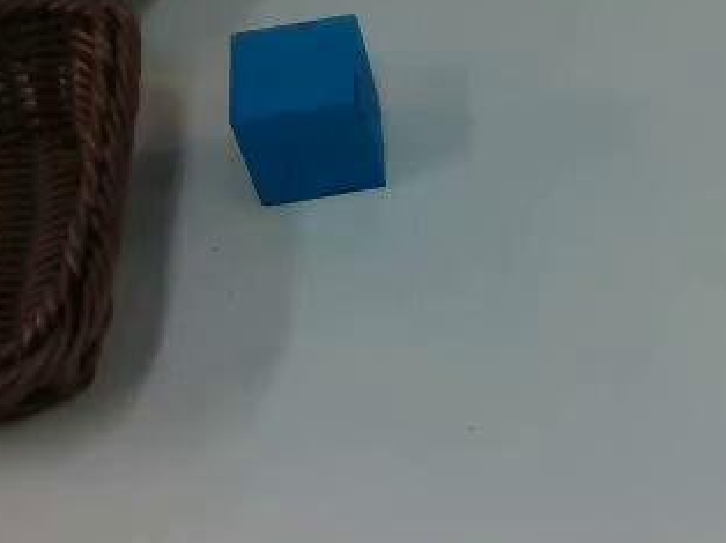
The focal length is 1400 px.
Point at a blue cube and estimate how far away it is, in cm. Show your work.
Position in the image: (310, 109)
Edges: (291, 25), (319, 196)
Size in the image = √((319 − 291)² + (196 − 25)²) = 173 px
Actual size ≈ 6.7 cm
Depth = focal length × actual size / size in the image = 1400 × 6.7 / 173 = 54.2 cm
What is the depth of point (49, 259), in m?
0.535
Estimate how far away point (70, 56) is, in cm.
55.3
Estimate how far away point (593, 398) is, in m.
0.484
